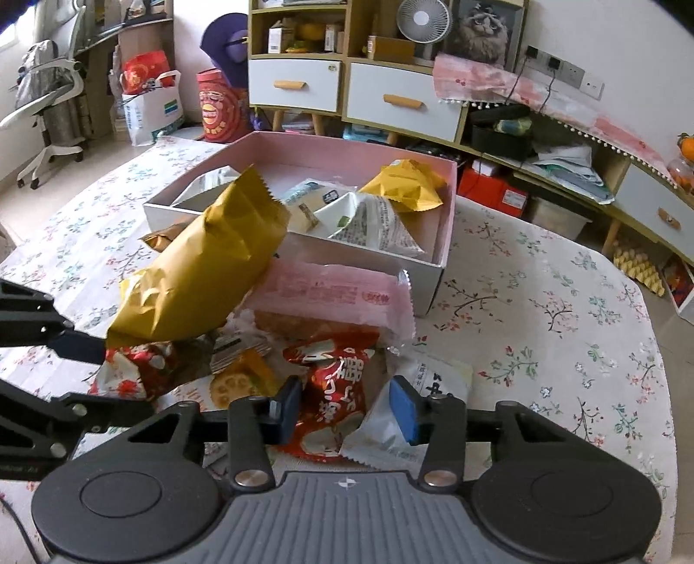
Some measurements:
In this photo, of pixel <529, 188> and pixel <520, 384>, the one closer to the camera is pixel <520, 384>.
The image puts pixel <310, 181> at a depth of 11.5 inches.
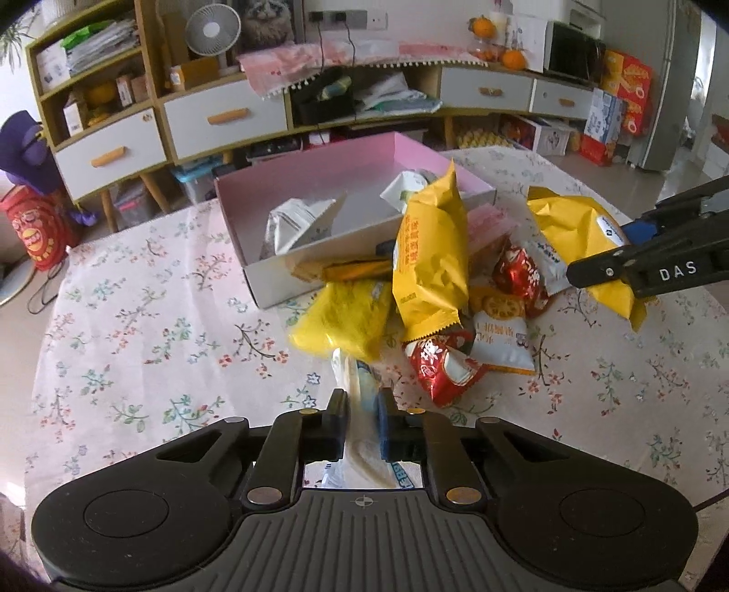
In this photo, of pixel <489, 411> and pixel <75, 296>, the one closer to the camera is pixel <489, 411>.
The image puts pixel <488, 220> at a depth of 10.5 inches.
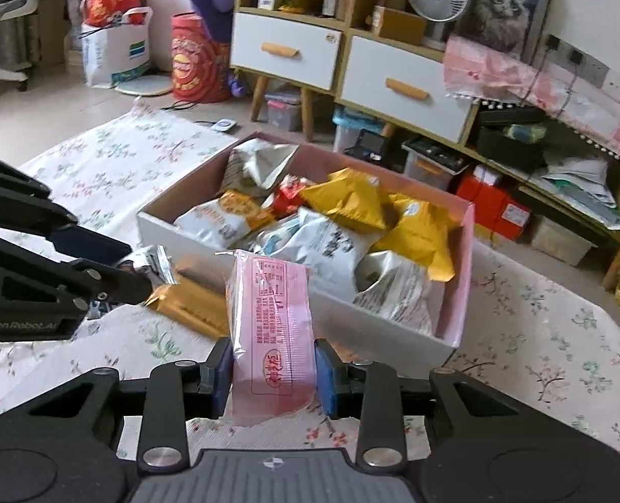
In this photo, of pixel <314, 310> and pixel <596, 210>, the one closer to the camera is pixel <314, 310>.
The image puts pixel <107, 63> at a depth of 52.0 inches.
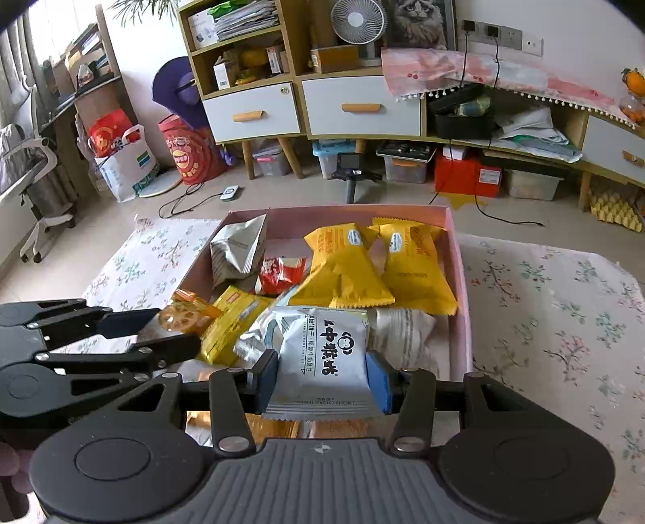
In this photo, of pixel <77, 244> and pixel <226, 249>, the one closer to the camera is pixel <226, 249>.
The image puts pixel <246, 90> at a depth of 32.5 inches.
